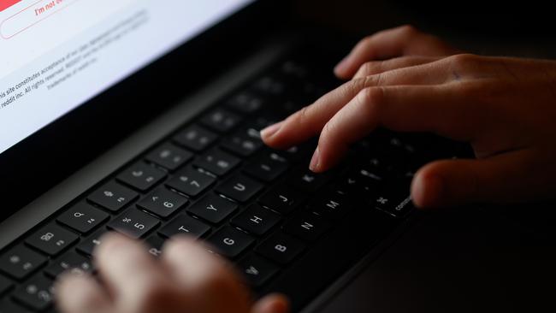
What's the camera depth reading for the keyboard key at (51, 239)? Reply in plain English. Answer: Maybe 38 centimeters.
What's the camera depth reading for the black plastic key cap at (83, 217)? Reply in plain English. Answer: Maybe 39 centimeters.
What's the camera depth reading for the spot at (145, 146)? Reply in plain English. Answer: Maybe 44 centimeters.
